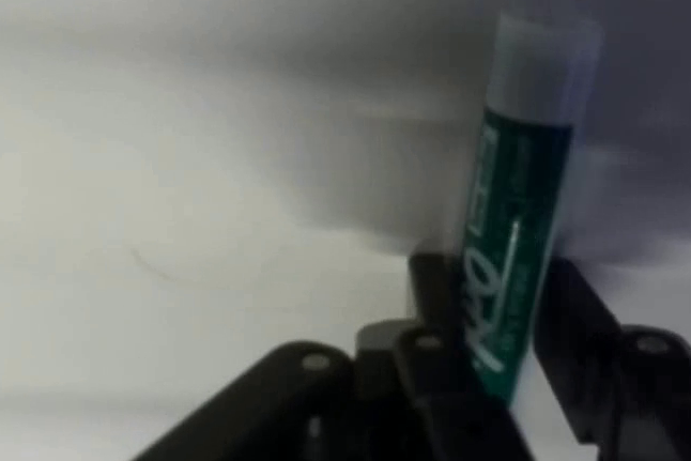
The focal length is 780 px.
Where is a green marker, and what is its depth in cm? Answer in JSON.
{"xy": [521, 211], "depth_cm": 15.1}
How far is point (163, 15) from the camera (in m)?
0.151
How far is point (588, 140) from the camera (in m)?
0.164
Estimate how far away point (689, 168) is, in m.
0.167
